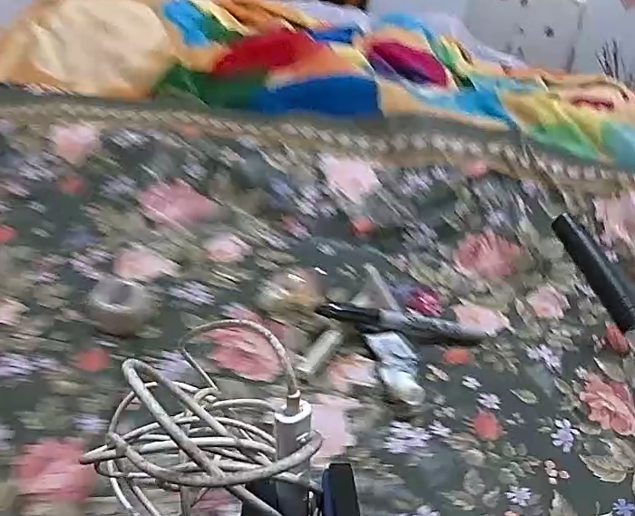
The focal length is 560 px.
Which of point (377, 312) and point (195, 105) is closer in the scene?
point (377, 312)

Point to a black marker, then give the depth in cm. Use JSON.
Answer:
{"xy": [397, 322], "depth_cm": 38.5}

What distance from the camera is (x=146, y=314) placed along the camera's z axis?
1.253 ft

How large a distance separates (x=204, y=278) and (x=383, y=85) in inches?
11.42

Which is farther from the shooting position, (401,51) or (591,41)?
(591,41)

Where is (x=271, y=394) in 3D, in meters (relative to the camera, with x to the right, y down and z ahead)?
(-0.029, 0.085, 0.342)

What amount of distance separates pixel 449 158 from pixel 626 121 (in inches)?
10.67

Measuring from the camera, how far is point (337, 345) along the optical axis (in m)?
0.38

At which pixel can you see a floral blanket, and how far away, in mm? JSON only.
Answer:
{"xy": [12, 267], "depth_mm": 411}

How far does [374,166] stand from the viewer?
0.52 m

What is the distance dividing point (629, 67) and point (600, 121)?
5.654ft

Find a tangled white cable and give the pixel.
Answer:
[202,431]

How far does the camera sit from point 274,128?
0.54 meters

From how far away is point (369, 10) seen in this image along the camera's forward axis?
1.95 meters

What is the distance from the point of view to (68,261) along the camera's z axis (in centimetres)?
42.3

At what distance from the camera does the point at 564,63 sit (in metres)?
1.59

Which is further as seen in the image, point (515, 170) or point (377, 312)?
point (515, 170)

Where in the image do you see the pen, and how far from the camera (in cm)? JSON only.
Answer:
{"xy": [610, 295], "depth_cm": 18.0}

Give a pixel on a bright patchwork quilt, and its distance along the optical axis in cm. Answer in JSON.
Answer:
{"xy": [302, 59], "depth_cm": 64.0}

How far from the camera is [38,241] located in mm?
438

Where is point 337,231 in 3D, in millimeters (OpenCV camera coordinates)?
(17, -23, 476)

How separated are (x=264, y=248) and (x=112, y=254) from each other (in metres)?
0.12
